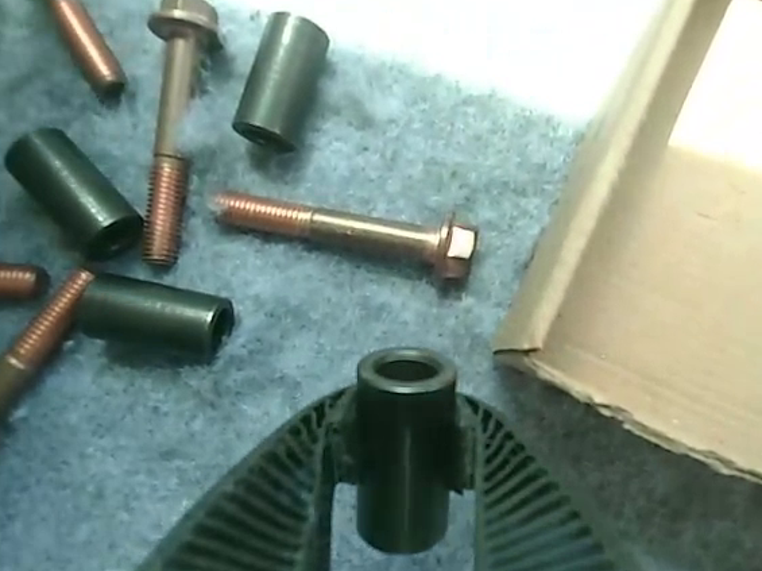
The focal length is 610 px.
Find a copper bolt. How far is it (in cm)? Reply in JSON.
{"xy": [447, 246], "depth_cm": 16.0}
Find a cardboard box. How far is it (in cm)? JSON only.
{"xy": [684, 300], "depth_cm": 17.3}
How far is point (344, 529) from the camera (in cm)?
16.5
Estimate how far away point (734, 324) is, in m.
0.173
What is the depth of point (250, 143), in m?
0.177
